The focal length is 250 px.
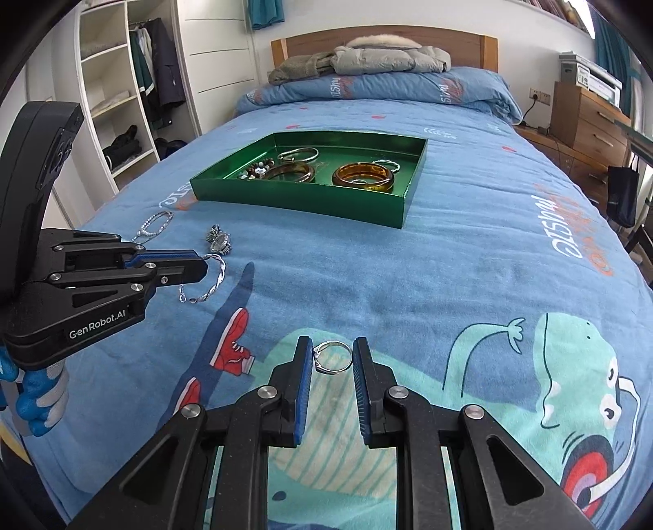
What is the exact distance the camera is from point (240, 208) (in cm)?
28.4

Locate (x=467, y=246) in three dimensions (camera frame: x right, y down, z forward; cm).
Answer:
(12.1, -2.9, 20.1)

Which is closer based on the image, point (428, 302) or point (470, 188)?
point (428, 302)

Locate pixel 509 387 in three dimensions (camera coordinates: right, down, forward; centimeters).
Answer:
(10.6, 6.6, 11.4)

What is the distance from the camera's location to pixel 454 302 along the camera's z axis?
0.533ft

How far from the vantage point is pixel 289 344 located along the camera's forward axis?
0.158 metres

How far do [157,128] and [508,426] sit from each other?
182.6 centimetres

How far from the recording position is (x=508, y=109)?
792 millimetres

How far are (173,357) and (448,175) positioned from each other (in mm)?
383

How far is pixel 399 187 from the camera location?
0.285m

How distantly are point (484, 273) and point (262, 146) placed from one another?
0.430 m

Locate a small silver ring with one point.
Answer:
[333,358]

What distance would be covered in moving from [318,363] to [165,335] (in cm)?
13.1

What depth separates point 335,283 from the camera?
0.187m

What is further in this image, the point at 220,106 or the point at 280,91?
the point at 220,106

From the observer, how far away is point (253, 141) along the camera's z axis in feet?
1.783

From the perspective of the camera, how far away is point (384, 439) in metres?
0.063

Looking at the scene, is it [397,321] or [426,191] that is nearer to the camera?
[397,321]
